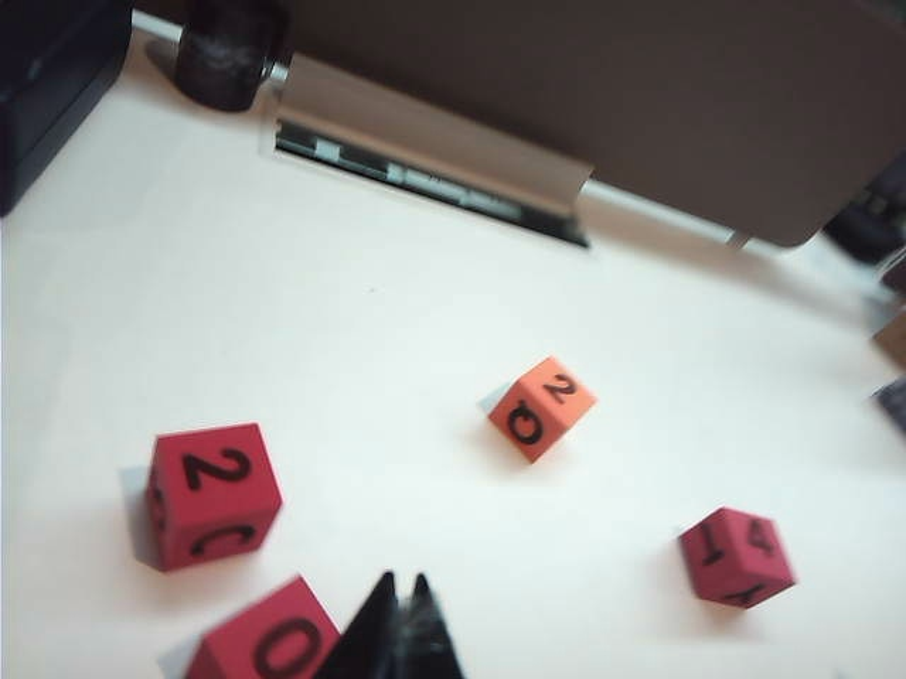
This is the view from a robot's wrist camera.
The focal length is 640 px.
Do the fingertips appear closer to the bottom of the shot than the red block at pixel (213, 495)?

Yes.

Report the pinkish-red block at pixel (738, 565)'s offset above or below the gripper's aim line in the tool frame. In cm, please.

The up/down offset of the pinkish-red block at pixel (738, 565) from the tool axis, in gripper coordinates, is 27.4 cm down.

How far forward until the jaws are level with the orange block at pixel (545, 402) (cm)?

32.2 cm forward.

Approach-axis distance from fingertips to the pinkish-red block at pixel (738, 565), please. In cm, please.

The pinkish-red block at pixel (738, 565): 25.4 cm.

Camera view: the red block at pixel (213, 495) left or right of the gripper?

For the red block at pixel (213, 495), it's left.

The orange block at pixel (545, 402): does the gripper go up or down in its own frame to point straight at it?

To aim directly at the orange block at pixel (545, 402), the end effector must shift, in its own frame, down.

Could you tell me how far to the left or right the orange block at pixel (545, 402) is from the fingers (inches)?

For the orange block at pixel (545, 402): 2.5 in right.

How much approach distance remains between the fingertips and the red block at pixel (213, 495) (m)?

0.171 m or so.

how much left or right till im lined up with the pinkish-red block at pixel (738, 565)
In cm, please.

Something like 19.6 cm right.

